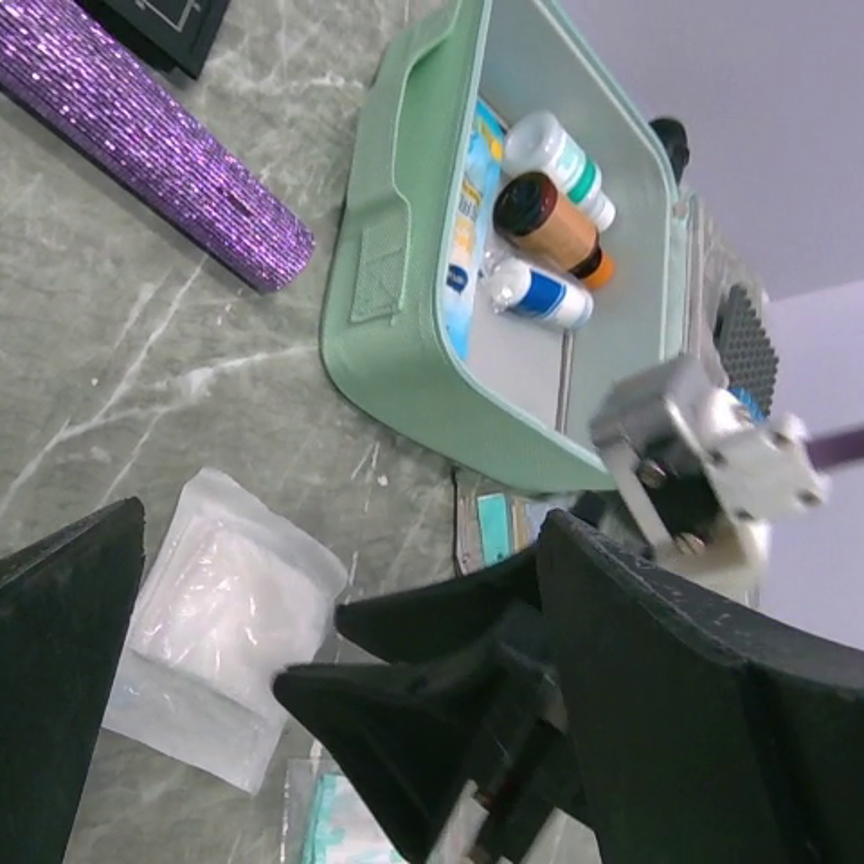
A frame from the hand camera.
the mint-green case seen at [506, 413] sideways distance from gripper ... 0.070m right
end effector to the mint-green case seen at [506, 413] axial ... 0.139m
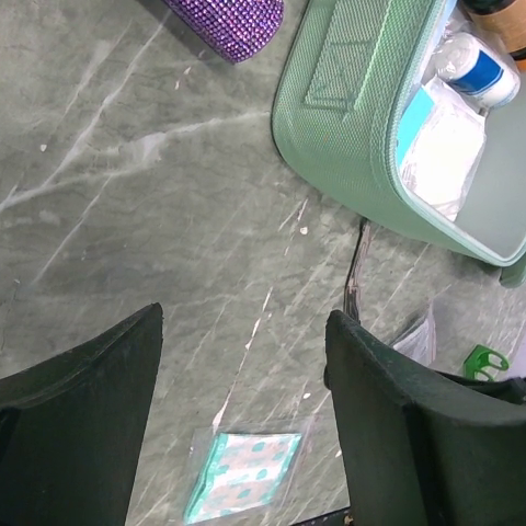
the brown bottle seen at [521, 22] sideways distance from gripper ... 0.184m right
end effector to the brown bottle seen at [521, 22] axial ... 0.239m
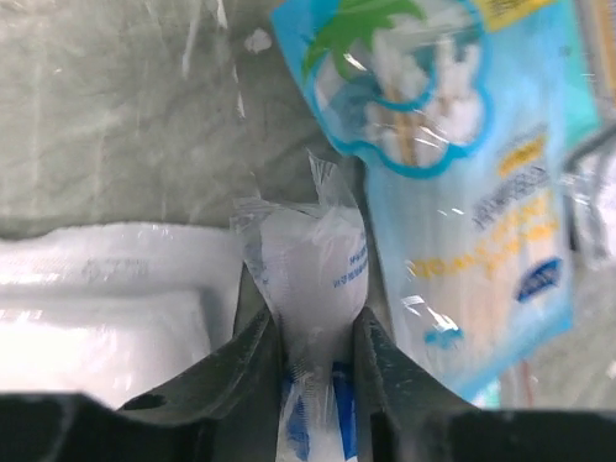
the blue packet seen at [437, 68] sideways distance from gripper ... 0.033m right
end effector to the blue packet seen at [437, 68] axial ... 0.048m
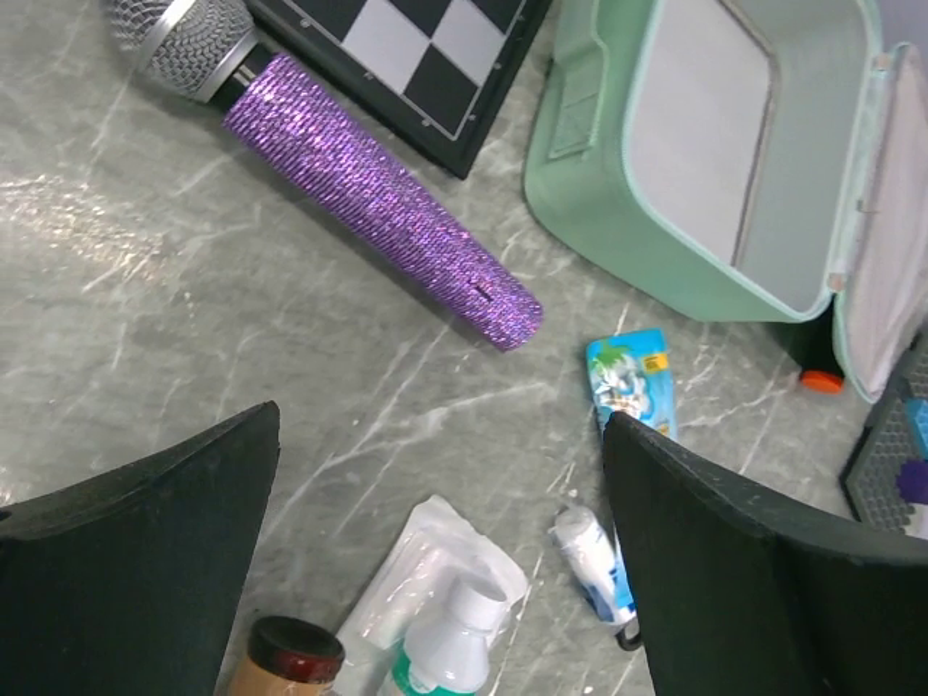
the blue packet seen at [627, 366] sideways distance from gripper ... 0.117m right
end effector to the blue packet seen at [627, 366] axial ... 0.161m
